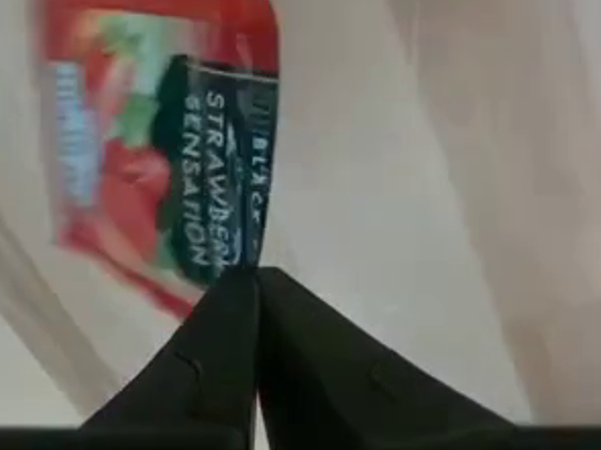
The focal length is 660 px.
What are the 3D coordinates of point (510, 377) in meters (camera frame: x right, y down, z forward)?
(0.060, 0.044, 0.210)

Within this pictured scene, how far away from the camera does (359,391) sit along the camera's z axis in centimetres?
6.8

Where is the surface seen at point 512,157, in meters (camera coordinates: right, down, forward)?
(0.050, -0.017, 0.169)

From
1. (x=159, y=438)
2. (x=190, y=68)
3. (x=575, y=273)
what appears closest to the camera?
(x=159, y=438)

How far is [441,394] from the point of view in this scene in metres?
0.07

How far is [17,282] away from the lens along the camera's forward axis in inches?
7.03

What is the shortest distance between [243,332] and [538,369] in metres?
0.15

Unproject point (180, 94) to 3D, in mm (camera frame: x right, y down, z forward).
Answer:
(-26, -28, 138)

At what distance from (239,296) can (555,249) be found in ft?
0.39

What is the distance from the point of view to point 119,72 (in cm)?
13.9

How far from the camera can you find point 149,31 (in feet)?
0.44

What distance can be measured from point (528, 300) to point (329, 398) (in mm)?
139

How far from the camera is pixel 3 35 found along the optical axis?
0.14 m

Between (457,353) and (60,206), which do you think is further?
(457,353)

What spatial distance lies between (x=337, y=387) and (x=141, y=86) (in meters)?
0.09

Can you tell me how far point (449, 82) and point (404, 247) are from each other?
46mm

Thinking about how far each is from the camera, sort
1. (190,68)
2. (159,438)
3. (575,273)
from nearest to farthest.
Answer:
(159,438), (190,68), (575,273)

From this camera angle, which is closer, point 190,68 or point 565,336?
point 190,68

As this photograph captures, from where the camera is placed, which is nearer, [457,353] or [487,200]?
[487,200]

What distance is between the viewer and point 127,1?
134mm

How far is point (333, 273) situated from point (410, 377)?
113 mm

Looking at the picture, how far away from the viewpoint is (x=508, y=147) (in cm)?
16.7

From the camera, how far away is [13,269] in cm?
17.6
